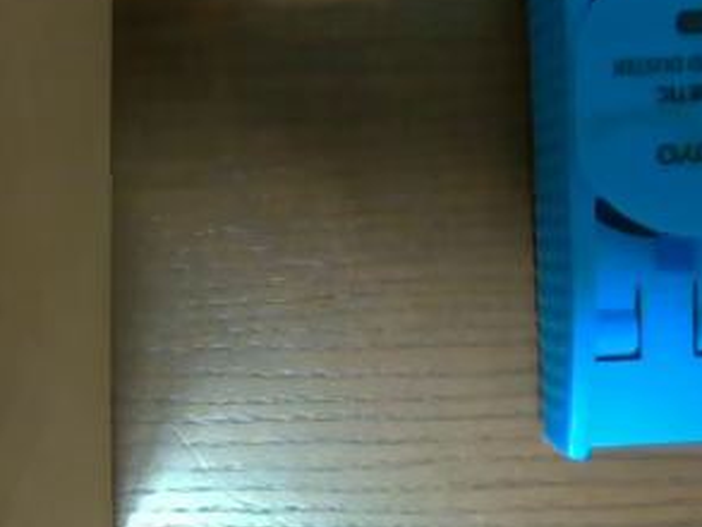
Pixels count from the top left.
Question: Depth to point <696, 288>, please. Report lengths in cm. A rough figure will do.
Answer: 17 cm

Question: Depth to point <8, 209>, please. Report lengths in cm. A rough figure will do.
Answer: 10 cm

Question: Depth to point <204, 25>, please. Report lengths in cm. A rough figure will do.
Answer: 17 cm

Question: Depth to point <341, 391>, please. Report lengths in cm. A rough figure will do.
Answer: 18 cm

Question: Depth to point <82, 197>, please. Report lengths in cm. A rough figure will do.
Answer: 15 cm

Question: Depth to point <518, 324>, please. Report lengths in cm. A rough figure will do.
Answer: 18 cm

